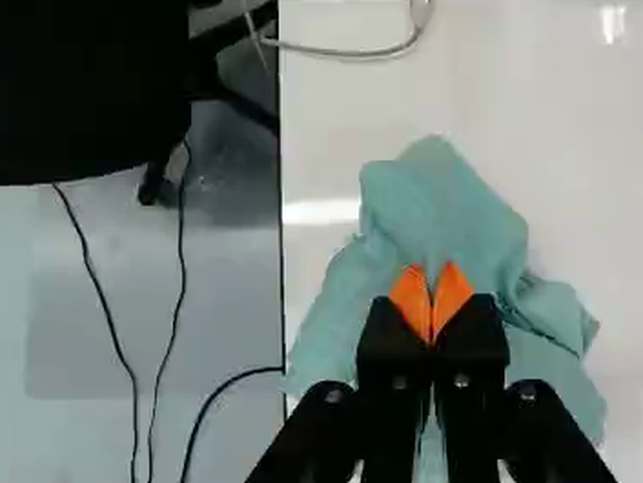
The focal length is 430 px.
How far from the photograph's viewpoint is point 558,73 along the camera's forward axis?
0.288 meters

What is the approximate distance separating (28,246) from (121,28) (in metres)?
0.877

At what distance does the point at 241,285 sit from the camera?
117.0cm

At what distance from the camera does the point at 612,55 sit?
0.914 feet

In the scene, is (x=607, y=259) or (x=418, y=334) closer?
(x=418, y=334)

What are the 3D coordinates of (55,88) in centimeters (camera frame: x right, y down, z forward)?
(-33.2, -20.1, 64.5)

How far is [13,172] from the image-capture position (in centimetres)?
73.6

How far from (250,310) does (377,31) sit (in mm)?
922

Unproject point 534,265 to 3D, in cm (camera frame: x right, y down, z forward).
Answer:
(14.9, 1.8, 28.5)

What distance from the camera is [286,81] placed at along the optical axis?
0.337 meters

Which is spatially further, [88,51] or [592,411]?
[88,51]

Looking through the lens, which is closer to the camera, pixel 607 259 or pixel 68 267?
pixel 607 259

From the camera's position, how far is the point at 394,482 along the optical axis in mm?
104

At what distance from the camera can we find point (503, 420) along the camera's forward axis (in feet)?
0.380

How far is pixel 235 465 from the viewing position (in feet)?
3.749

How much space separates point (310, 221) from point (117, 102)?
17.64 inches

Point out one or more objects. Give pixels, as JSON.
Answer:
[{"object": "green cloth towel", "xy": [454, 206]}]

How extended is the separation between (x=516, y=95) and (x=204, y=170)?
101.6cm
